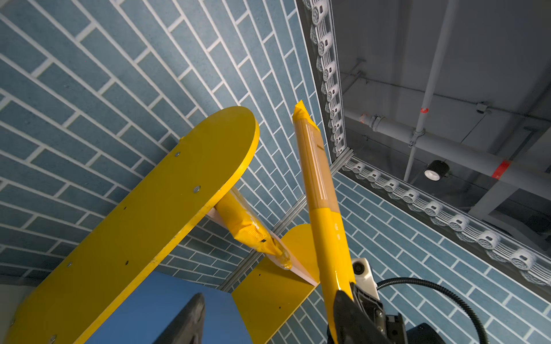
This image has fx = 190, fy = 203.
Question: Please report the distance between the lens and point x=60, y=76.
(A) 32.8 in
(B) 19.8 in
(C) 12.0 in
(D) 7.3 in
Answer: C

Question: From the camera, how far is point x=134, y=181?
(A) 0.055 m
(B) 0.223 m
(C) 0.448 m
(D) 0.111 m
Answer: C

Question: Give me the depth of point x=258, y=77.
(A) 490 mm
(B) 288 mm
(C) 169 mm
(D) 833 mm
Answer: A

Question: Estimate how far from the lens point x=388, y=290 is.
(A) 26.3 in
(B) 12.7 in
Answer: A

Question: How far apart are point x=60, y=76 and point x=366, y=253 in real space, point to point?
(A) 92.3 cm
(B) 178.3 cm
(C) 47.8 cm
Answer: A

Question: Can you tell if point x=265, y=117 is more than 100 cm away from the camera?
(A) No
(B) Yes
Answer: A

